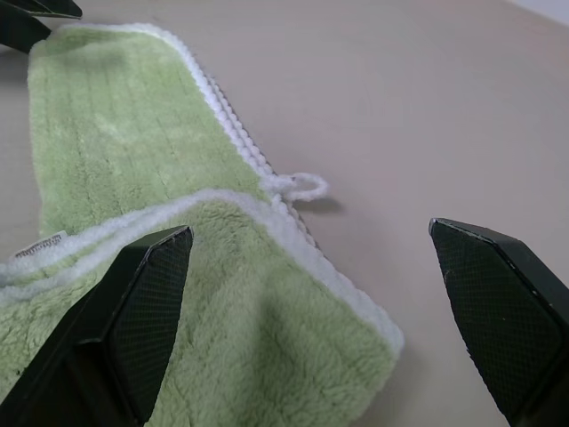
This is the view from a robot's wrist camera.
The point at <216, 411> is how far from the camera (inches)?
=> Approximately 4.2 inches.
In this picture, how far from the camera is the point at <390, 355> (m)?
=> Maybe 0.114 meters.
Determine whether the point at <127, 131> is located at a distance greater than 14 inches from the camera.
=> No.
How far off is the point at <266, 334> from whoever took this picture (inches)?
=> It's about 4.8 inches away.
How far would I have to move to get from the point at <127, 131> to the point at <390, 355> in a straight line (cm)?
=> roughly 18.7 centimeters
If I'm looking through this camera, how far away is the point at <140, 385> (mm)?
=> Around 66 millimeters.
